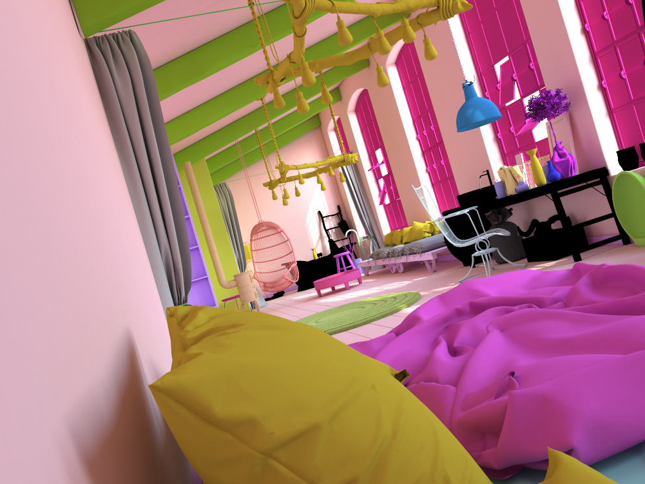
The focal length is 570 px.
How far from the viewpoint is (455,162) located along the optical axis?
8679mm

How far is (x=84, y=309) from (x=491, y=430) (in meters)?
0.98

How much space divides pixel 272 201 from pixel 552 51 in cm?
911

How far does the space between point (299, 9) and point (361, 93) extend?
840 cm

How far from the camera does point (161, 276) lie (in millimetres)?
3873

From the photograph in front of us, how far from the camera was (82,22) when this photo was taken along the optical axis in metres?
3.70

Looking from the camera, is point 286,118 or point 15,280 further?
point 286,118

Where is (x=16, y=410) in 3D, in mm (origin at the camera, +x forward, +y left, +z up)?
(612, 329, -181)

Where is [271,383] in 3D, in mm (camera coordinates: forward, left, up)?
(907, 81, -226)

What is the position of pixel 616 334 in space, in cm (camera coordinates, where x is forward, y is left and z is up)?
(158, -81, -25)

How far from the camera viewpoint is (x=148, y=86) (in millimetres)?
4116

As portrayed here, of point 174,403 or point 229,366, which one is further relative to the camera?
point 229,366

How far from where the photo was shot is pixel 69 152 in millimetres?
1614

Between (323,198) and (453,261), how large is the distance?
5801 mm

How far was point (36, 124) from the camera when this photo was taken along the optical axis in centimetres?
124

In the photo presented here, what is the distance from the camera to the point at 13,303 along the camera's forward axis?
0.71 m

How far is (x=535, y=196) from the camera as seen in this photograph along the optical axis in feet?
19.5

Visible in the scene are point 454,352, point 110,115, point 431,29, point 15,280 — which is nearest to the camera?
point 15,280

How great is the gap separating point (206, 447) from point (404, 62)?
31.9 feet

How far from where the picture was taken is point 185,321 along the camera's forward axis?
1515 millimetres

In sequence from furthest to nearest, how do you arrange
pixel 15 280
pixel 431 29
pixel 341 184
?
pixel 341 184 > pixel 431 29 > pixel 15 280

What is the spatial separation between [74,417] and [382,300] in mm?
6036
